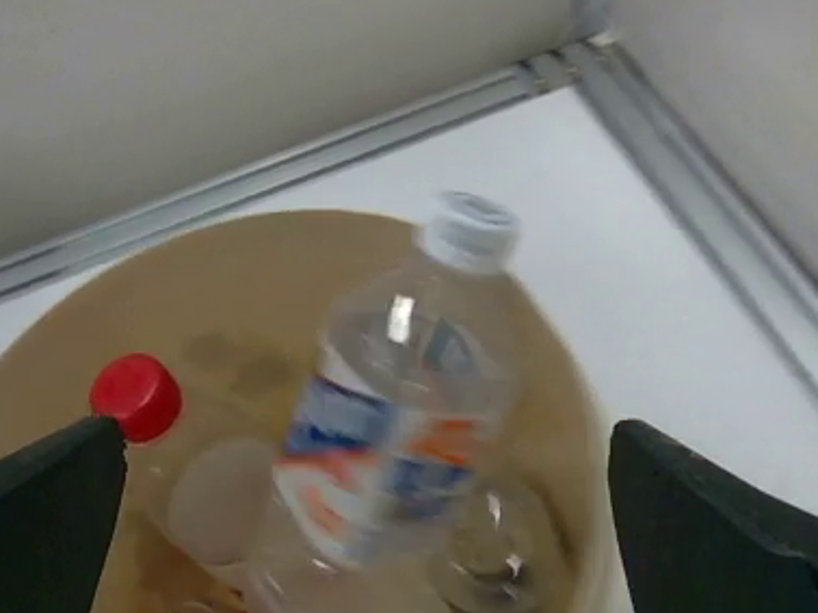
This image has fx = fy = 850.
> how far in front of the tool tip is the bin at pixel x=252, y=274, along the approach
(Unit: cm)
15.7 centimeters or so.
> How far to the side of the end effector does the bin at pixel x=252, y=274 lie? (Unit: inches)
2.1 inches to the left or so.
